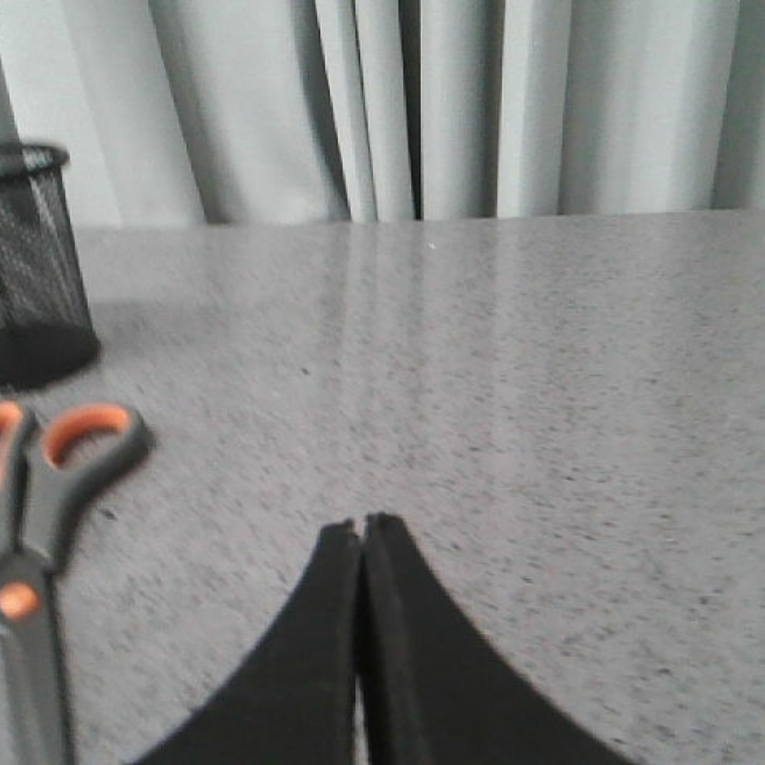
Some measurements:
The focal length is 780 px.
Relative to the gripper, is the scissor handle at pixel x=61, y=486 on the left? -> yep
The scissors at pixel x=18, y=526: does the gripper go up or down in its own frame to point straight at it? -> down
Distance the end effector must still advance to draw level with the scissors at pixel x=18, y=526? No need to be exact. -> approx. 12 centimetres
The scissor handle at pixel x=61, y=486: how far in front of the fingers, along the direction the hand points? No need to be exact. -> approx. 14 centimetres
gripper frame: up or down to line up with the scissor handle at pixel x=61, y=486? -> down
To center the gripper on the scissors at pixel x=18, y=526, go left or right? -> left
